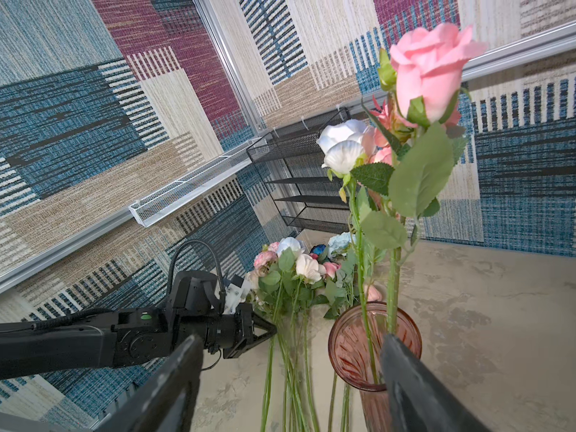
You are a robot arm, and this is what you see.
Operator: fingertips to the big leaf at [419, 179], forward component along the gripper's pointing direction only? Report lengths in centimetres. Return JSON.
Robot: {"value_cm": 13.3}
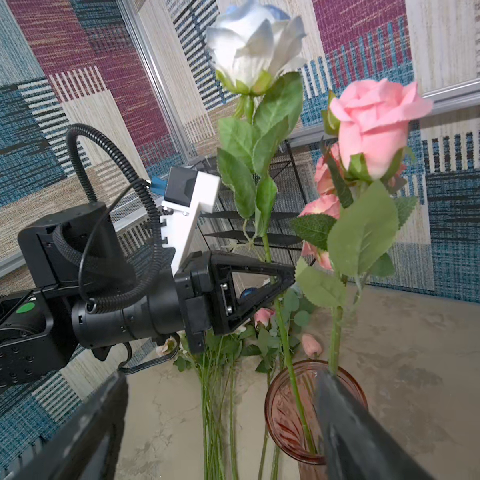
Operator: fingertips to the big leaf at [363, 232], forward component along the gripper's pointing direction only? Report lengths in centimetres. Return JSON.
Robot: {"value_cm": 12.9}
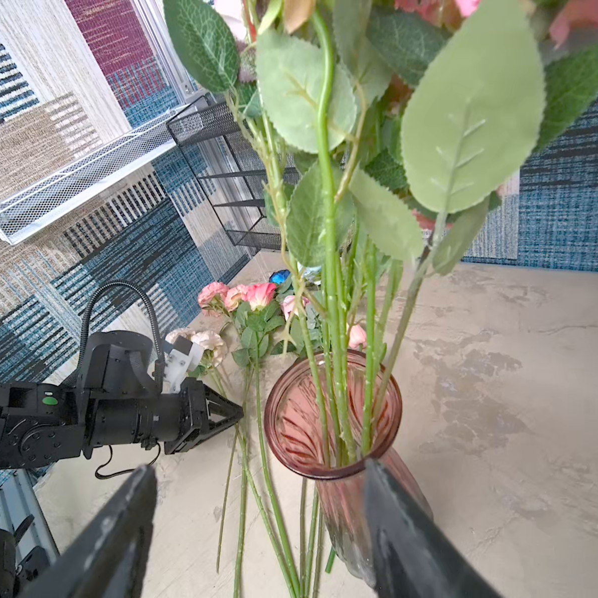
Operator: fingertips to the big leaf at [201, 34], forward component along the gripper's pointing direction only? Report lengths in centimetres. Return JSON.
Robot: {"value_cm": 14.3}
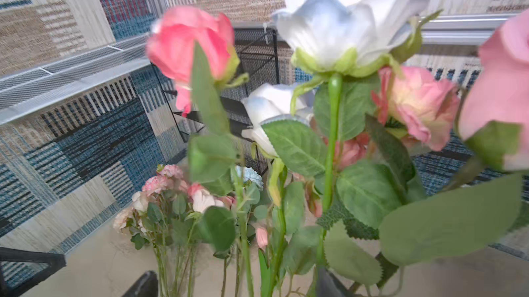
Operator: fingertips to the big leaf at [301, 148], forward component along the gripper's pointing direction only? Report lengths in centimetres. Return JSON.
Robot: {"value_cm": 8.4}
